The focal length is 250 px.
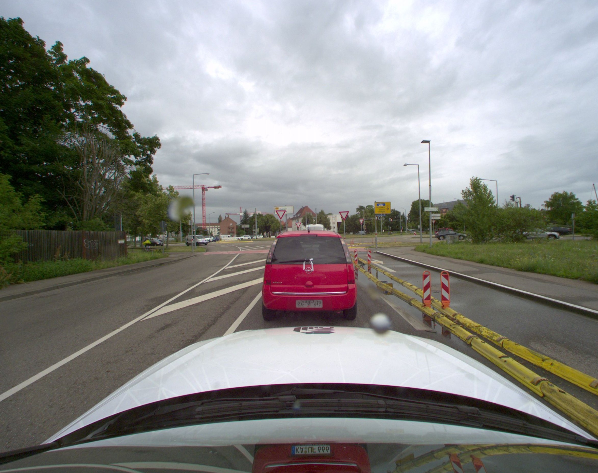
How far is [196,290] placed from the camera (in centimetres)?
734

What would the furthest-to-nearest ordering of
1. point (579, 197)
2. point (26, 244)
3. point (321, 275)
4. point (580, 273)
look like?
point (579, 197) → point (26, 244) → point (580, 273) → point (321, 275)

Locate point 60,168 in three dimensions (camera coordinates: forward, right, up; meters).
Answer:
(13.90, -12.79, 3.61)

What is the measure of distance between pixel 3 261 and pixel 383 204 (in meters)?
23.1

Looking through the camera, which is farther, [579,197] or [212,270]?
[579,197]

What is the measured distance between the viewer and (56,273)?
1098 cm

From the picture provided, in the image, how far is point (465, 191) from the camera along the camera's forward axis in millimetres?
22297

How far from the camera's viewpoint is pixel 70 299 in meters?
7.16

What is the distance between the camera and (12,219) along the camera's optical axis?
38.3 feet

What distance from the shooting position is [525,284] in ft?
20.6

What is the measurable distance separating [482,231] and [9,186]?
30.2 m

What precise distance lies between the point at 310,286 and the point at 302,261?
0.41m

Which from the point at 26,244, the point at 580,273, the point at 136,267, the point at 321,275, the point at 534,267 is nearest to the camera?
the point at 321,275

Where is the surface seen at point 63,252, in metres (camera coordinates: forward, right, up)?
(12.31, -11.15, -0.76)

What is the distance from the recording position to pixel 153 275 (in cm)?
1100

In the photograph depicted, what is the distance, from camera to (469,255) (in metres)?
11.6

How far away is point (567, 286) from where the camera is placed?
582cm

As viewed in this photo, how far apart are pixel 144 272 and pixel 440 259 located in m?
14.9

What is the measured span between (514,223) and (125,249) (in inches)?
1124

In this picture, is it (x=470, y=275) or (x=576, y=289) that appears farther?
(x=470, y=275)

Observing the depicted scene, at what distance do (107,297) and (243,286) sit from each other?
3607 mm

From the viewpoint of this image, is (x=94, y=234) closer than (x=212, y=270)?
No

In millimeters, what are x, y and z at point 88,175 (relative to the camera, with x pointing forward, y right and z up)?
(15446, -12589, 3621)
